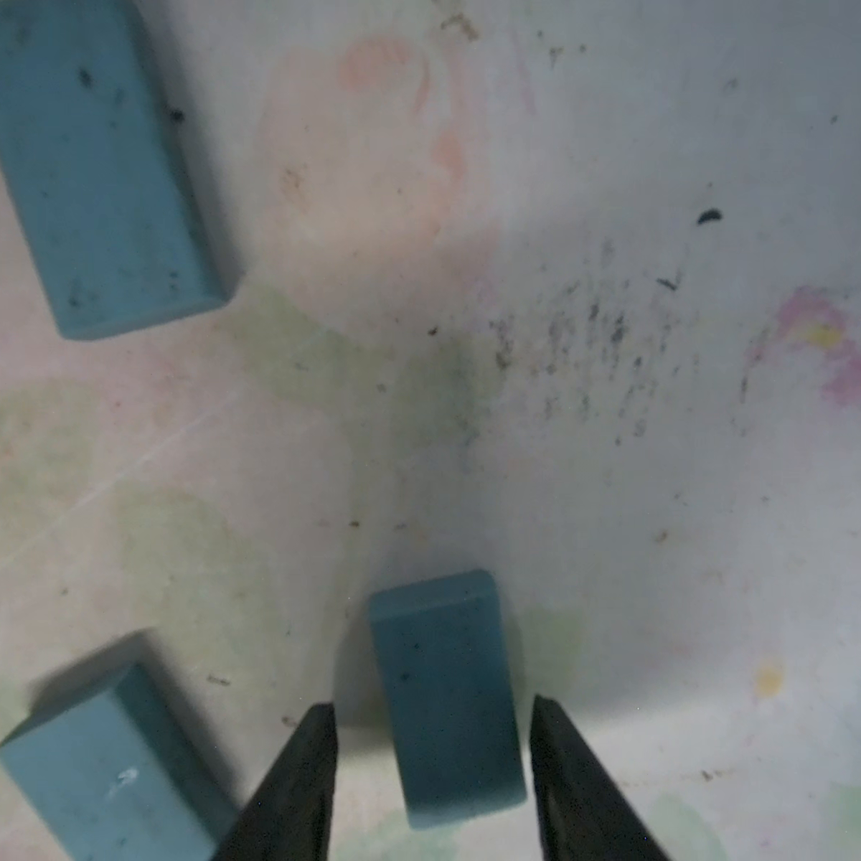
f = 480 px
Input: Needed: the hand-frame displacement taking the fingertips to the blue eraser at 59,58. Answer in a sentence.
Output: In the end effector's own frame, reaching the blue eraser at 59,58 takes a move of 5.4 cm to the left, 10.4 cm up and 2.4 cm forward.
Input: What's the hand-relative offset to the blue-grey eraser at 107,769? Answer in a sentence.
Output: Seen from the gripper's frame, the fingertips reach the blue-grey eraser at 107,769 by moving 5.9 cm to the left, 0.3 cm down and 0.8 cm back.
